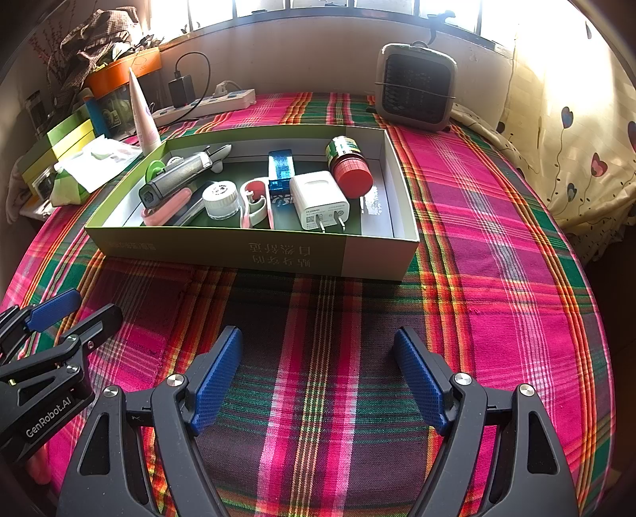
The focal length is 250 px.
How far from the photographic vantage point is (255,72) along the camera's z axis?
0.436 metres

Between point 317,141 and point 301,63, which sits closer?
point 317,141

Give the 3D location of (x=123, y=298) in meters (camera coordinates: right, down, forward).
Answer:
(-0.138, 0.022, 0.134)

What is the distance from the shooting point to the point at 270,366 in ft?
0.371

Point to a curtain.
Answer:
[576,139]

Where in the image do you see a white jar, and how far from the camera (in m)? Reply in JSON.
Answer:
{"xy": [221, 199], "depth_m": 0.160}

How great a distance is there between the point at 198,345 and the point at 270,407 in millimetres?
52

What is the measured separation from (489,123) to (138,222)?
2.140 feet

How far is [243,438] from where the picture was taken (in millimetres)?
90

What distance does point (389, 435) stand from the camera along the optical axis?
90 mm

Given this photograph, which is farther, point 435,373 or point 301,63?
point 301,63

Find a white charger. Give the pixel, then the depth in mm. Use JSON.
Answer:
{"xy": [320, 201], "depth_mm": 153}

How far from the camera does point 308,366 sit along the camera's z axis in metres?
0.113

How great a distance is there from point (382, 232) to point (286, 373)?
4.34 inches

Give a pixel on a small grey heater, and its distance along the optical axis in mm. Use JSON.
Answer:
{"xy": [415, 86], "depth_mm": 253}

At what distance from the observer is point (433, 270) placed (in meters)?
0.146

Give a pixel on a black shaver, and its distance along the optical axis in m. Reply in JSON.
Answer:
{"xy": [175, 179], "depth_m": 0.157}

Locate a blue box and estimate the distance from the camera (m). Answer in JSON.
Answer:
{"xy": [281, 167], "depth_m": 0.188}

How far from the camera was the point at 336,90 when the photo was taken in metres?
0.444

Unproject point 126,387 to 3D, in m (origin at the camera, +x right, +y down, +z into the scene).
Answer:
(-0.111, 0.070, 0.097)

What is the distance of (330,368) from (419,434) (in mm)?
56

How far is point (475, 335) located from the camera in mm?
117
